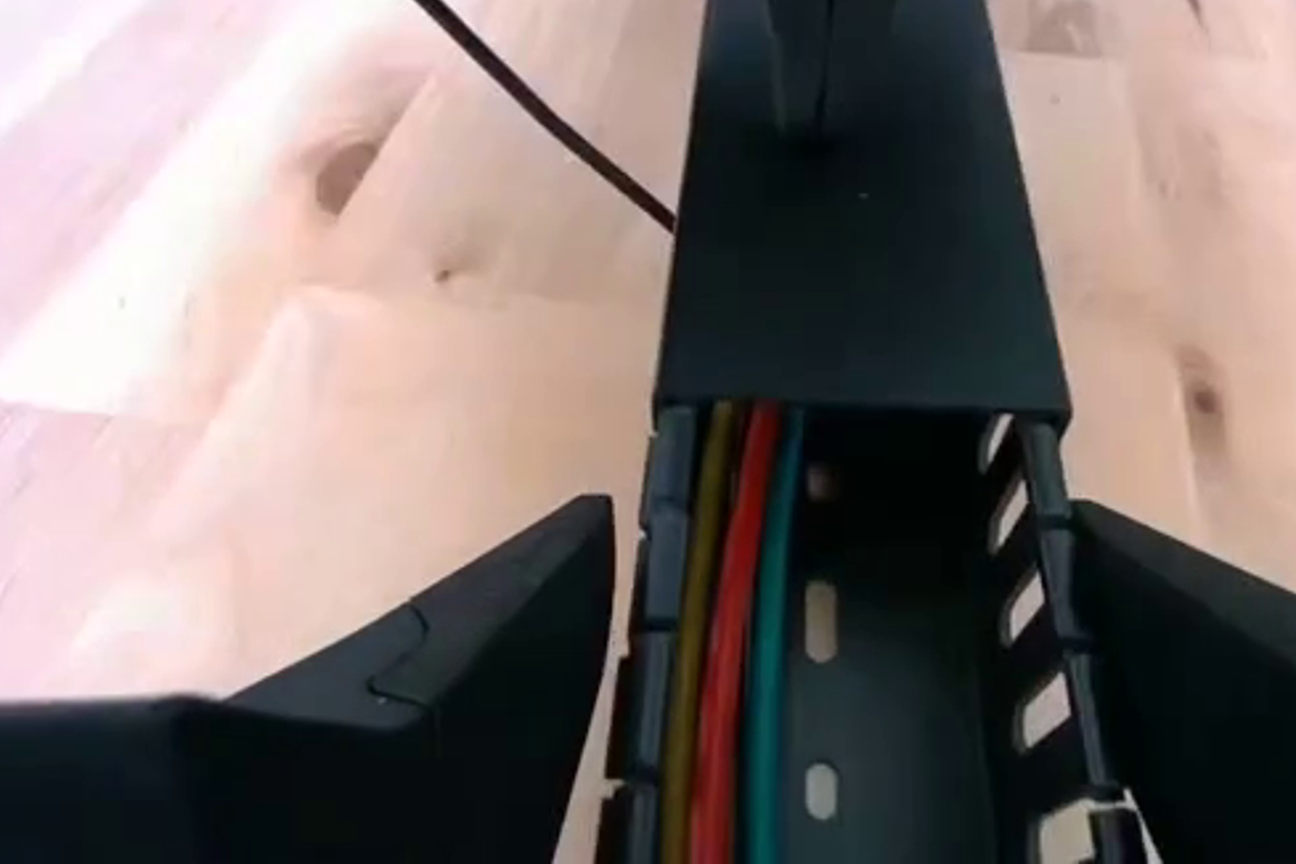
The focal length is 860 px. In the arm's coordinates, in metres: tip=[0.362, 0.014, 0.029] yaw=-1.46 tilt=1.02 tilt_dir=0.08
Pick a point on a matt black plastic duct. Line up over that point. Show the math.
Matt black plastic duct: pixel (854, 258)
Where the gripper would land: (833, 596)
Error right in the picture ≈ 0.001 m
Error up in the picture ≈ 0.038 m
Picture right, in the arm's axes = (cos(yaw), sin(yaw)) = (cos(-1.46), sin(-1.46)) = (0.111, -0.994)
Picture up, in the arm's axes = (-sin(yaw), cos(yaw)) = (0.994, 0.111)
Move = error right × picture right + error up × picture up = 0.001 × (0.111, -0.994) + 0.038 × (0.994, 0.111) = (0.038, 0.003) m
Goal = tip + move = (0.362, 0.014) + (0.038, 0.003) = (0.400, 0.017) m
Length of the move = √(0.038² + 0.003²) = 0.038 m
Lined up before the move (within 0.02 m)? 0.038 ≥ 0.02, so no
